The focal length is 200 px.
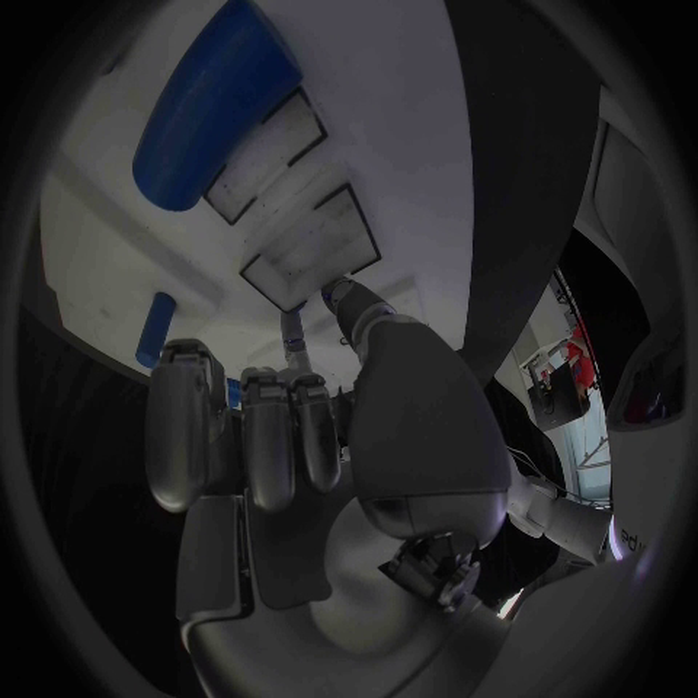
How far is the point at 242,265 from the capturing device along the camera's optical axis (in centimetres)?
8.9

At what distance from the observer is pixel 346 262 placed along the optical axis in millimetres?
100

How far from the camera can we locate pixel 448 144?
0.224 feet

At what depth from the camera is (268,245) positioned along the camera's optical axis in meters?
0.085

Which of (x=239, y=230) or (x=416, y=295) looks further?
(x=416, y=295)

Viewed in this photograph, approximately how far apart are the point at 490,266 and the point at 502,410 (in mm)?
1367

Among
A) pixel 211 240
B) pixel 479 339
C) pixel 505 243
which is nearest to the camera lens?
pixel 211 240

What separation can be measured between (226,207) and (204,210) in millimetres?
21

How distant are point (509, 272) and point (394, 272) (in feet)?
0.408

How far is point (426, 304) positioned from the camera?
0.165 meters

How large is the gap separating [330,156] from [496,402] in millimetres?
1492

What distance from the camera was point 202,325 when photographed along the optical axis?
0.127m

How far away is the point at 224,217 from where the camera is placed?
0.236 feet

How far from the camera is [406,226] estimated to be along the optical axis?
0.104 metres

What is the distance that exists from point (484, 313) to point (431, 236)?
0.134 metres

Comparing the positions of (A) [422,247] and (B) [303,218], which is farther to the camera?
(A) [422,247]

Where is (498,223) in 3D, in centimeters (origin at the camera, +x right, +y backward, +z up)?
(10.9, -10.3, 7.1)

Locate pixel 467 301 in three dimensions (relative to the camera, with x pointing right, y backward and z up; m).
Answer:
(0.121, -0.169, 0.037)

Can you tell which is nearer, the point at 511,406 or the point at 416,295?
the point at 416,295

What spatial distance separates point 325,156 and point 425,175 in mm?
51

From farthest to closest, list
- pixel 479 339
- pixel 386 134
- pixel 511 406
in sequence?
pixel 511 406 → pixel 479 339 → pixel 386 134

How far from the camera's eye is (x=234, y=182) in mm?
71

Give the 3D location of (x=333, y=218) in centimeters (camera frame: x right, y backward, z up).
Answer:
(-0.5, -7.9, 4.6)
